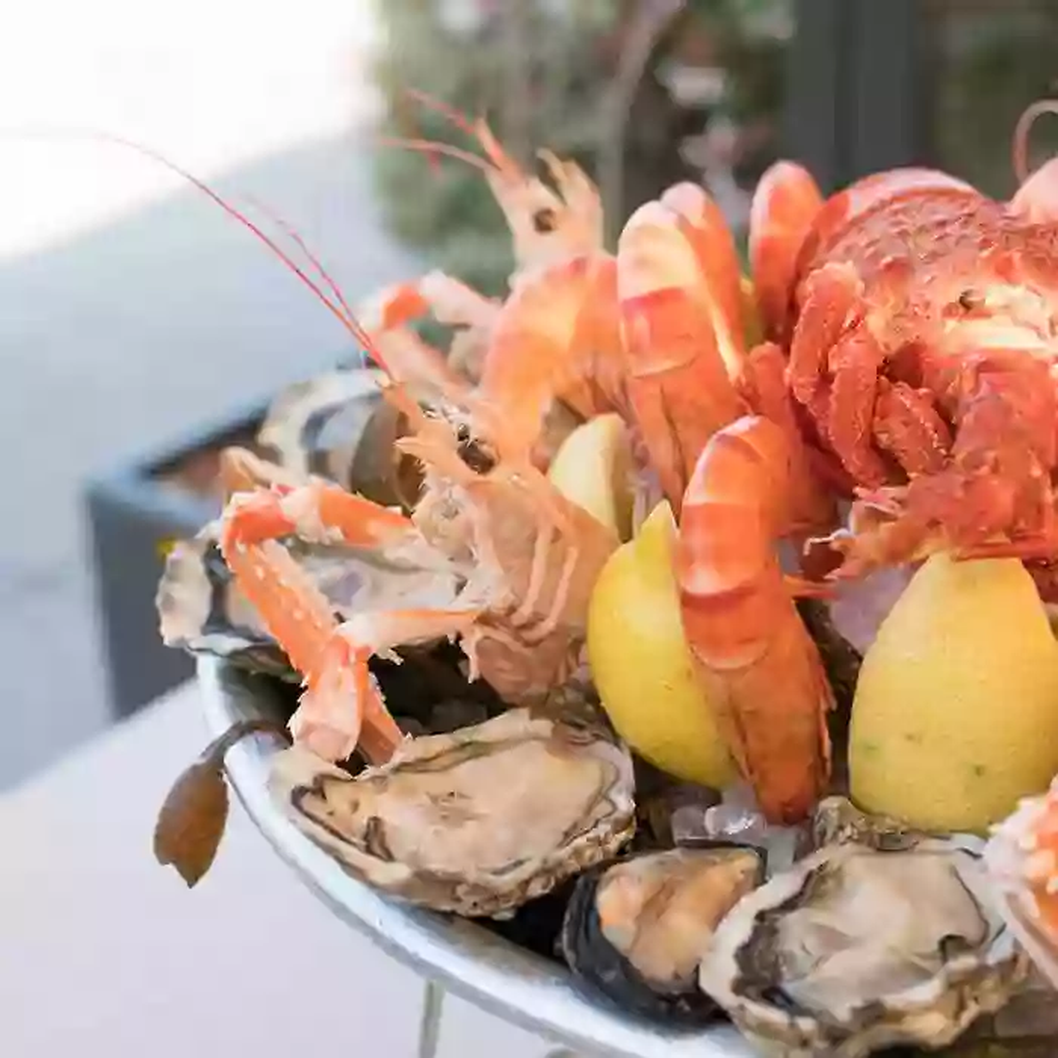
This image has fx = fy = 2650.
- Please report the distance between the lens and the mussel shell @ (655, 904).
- The camera sees the mussel shell @ (655, 904) at a depth of 67.4 cm.
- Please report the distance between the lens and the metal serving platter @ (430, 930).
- The metal serving platter @ (430, 930) appears at a camera distance of 67.8 cm.
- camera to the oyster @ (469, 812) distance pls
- From the viewpoint of this photo, the oyster @ (469, 812) is 70.2 cm away.
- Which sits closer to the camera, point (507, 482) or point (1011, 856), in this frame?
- Of point (507, 482) and point (1011, 856), the shallower in depth is point (1011, 856).
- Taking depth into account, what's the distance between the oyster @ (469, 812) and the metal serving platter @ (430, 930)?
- The direct distance between the oyster @ (469, 812) and the metal serving platter @ (430, 930) works out to 3.8 cm.
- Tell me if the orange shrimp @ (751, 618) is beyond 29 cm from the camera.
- Yes.
